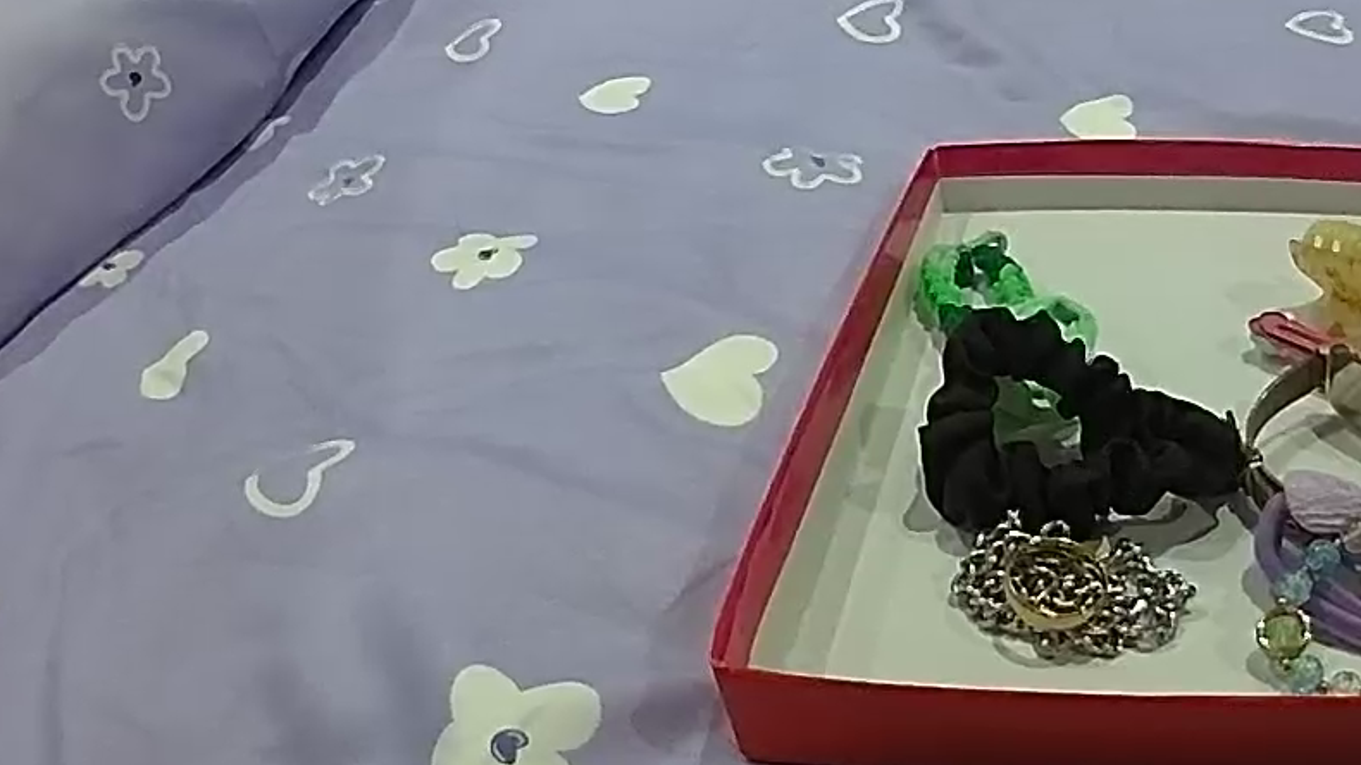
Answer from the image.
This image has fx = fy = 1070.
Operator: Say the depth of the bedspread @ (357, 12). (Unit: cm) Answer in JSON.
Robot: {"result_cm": 62.6}
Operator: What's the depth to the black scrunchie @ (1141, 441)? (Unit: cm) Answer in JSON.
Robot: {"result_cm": 26.3}
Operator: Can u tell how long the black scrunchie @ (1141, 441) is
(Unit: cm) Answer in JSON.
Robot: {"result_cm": 7.8}
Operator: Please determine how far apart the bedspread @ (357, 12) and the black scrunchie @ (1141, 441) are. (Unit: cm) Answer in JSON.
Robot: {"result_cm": 63.7}
